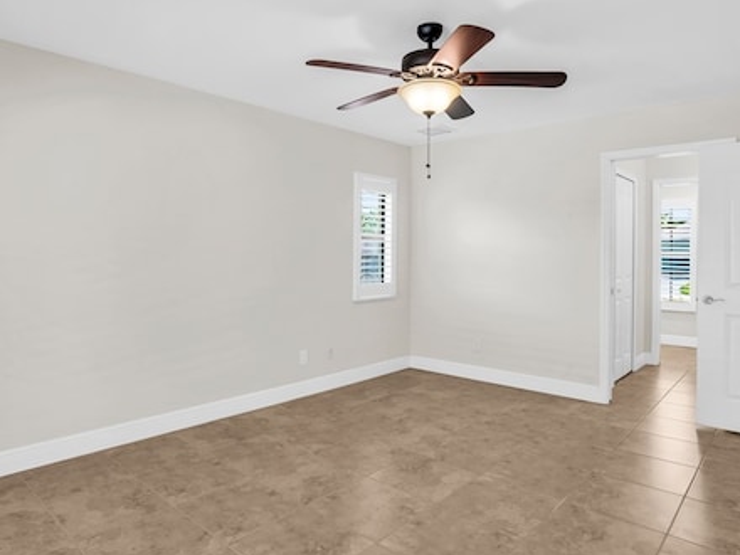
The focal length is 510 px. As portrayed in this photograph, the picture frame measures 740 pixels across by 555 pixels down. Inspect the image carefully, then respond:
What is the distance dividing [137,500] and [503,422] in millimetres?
2697

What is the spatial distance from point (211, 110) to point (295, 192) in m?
1.06

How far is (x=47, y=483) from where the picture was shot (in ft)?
9.68

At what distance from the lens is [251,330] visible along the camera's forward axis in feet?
14.3

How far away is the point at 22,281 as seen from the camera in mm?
3040

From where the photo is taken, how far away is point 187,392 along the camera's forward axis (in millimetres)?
3942

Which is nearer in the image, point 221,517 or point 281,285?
point 221,517

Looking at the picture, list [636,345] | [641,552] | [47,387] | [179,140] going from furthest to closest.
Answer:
[636,345] > [179,140] > [47,387] > [641,552]

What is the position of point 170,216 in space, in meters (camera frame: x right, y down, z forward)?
(-1.50, -0.47, 3.76)

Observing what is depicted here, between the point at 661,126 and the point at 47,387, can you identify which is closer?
the point at 47,387

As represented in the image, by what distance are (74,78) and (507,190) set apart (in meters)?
3.94

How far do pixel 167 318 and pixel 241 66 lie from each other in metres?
1.90

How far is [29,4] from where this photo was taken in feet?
8.15

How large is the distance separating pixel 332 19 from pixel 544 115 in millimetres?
2663

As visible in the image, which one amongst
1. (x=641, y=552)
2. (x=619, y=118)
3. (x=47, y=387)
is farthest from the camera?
(x=619, y=118)

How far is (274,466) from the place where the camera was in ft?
10.7

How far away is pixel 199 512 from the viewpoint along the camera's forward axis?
8.81 feet

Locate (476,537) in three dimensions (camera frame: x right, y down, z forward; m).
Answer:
(0.50, 1.22, 2.51)

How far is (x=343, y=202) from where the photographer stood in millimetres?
5183

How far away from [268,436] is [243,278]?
1.30 metres

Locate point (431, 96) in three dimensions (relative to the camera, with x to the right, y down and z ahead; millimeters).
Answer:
(323, -969, 2691)

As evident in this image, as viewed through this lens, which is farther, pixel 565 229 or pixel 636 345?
pixel 636 345

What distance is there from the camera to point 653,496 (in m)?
2.95
